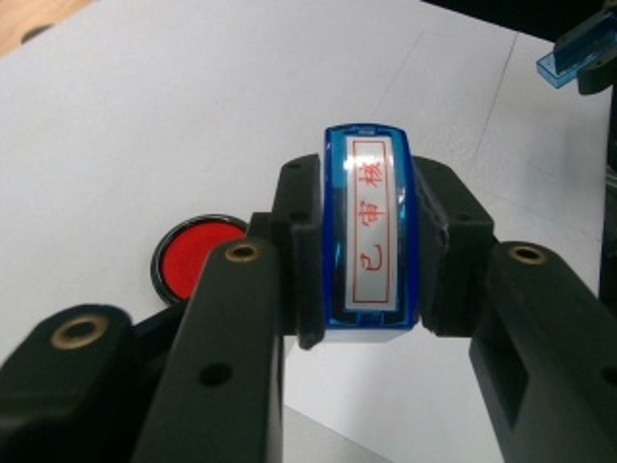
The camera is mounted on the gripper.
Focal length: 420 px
The actual distance between the stamp at (369, 232) and the point at (546, 230) is close to 255 mm.
The actual distance between the point at (191, 51) and the point at (263, 328) is close to 379 mm.
The actual distance between the point at (35, 49) and the point at (346, 99) is close to 268 mm.
The actual distance between the point at (392, 404) and the point at (103, 292) is close to 178 mm.
Of the point at (103, 292) and the stamp at (369, 232), the more remote from the camera is the point at (103, 292).
When the point at (392, 404) and the point at (546, 230) are compared by distance to the camera, the closer is the point at (392, 404).
